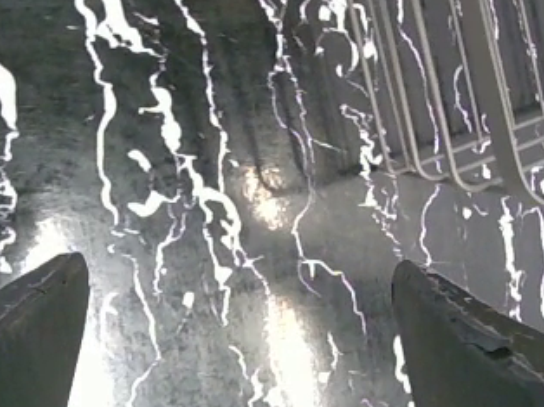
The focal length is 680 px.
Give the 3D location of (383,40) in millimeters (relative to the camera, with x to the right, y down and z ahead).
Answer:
(62, -91, 376)

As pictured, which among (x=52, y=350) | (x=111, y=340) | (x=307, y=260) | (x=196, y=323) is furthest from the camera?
(x=307, y=260)

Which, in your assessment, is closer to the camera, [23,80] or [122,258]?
[23,80]

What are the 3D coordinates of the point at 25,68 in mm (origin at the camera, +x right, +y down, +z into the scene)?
(-101, -55, 272)

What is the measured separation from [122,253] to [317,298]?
0.110 m

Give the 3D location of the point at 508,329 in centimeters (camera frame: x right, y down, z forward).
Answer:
(3.6, 1.9, 10.3)

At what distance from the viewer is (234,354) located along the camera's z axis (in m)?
0.326

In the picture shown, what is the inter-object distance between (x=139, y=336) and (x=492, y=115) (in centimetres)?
17.5

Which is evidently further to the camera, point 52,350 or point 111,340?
point 111,340

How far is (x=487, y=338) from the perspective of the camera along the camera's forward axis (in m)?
0.100

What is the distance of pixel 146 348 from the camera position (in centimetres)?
30.1

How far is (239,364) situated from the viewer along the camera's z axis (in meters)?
0.327

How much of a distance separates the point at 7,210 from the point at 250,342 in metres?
0.131

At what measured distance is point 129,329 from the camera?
11.69 inches

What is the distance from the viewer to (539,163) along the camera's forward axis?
1.393 feet

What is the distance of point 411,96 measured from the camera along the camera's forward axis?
0.387 meters

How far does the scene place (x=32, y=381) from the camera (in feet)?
0.366

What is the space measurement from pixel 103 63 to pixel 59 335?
18.6 centimetres

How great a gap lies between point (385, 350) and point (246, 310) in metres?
0.094

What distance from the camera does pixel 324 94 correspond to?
1.162 ft

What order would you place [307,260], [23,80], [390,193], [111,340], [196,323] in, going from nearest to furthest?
[23,80] → [111,340] → [196,323] → [307,260] → [390,193]

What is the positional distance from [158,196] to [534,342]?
8.86 inches

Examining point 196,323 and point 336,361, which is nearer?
point 196,323
